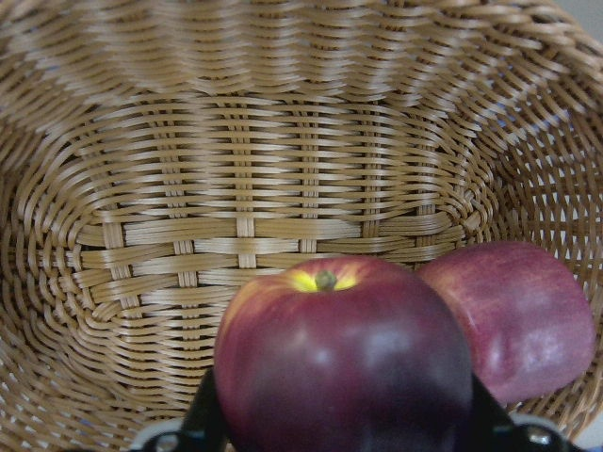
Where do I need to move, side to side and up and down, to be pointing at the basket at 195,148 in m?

left: 0.06m, up: 0.09m

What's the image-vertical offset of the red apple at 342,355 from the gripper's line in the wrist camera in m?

up: 0.03m

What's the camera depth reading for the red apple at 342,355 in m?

~0.11m

